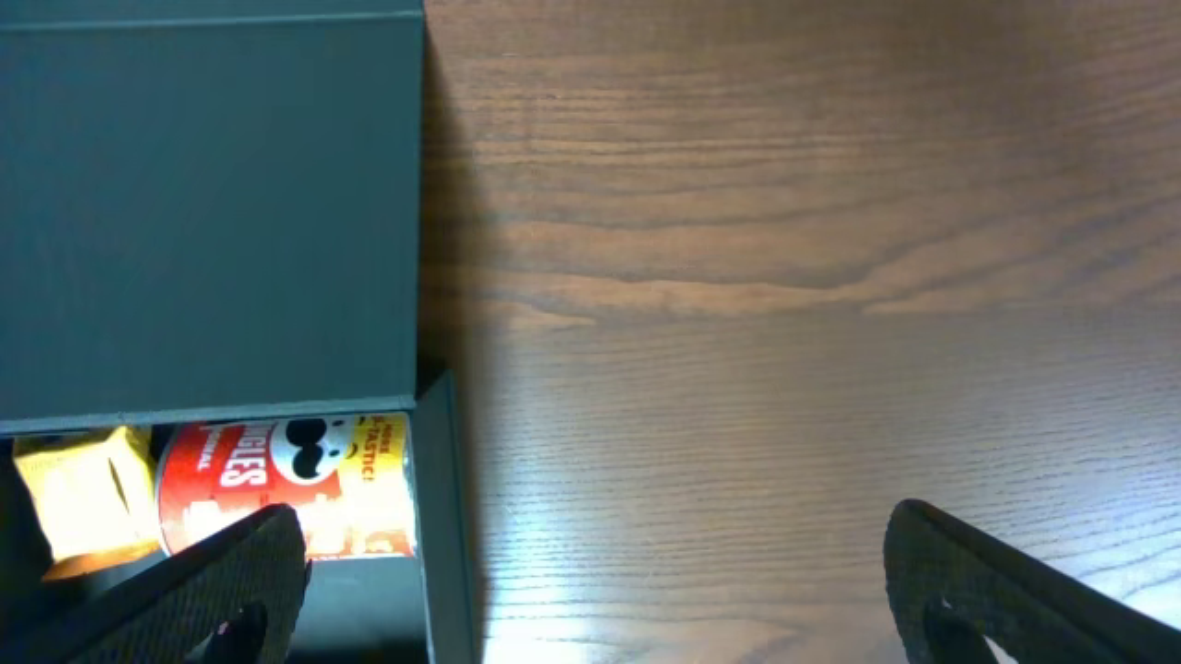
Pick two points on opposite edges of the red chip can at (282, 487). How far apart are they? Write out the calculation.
True span: about 9.6 cm
Endpoints: (157, 491), (408, 484)
Apparent span = sqrt((408 - 157)^2 + (491 - 484)^2) = 251 px
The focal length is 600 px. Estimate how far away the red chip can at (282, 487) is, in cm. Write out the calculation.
Distance from the camera = focal length * true span / apparent span = 600 * 9.6 / 251 = 22.9 cm
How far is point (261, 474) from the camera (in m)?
0.232
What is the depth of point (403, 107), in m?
0.259
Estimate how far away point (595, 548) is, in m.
0.318
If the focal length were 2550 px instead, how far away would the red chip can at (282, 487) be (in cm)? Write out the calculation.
Distance from the camera = focal length * true span / apparent span = 2550 * 9.6 / 251 = 97.5 cm
